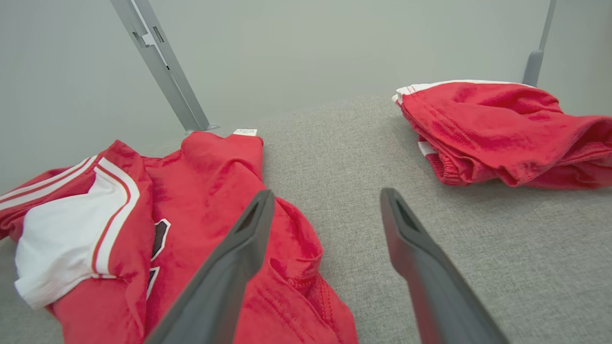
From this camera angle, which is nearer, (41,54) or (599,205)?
(599,205)

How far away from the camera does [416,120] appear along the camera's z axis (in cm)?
23.9

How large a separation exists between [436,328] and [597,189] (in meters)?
0.239

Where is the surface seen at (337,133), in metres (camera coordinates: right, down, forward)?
(0.038, -0.046, 0.323)

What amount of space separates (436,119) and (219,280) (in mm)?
213

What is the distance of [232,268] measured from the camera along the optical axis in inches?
2.88

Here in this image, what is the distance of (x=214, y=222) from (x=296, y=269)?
98mm

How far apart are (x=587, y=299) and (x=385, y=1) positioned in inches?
26.65

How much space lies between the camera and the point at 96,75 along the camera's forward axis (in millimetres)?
678

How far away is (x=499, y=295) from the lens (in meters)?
0.151

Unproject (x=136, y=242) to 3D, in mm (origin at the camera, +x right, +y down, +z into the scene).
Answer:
(-132, 55, 210)

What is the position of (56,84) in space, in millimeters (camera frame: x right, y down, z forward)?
(-639, -225, 682)

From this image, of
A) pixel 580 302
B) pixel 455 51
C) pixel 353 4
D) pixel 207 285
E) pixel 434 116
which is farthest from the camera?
pixel 455 51

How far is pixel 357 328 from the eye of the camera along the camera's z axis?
0.509 ft

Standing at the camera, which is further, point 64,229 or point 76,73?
point 76,73

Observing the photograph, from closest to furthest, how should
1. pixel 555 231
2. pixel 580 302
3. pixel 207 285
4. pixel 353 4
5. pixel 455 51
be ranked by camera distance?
pixel 207 285 < pixel 580 302 < pixel 555 231 < pixel 353 4 < pixel 455 51

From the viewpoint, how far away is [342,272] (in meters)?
0.182

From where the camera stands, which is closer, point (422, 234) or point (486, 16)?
point (422, 234)

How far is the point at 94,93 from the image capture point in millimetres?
703

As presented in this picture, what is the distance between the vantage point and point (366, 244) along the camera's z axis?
0.638 feet

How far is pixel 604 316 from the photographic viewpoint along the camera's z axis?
0.424 ft

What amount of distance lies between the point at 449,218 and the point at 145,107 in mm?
796

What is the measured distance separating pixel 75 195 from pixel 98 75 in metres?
0.551
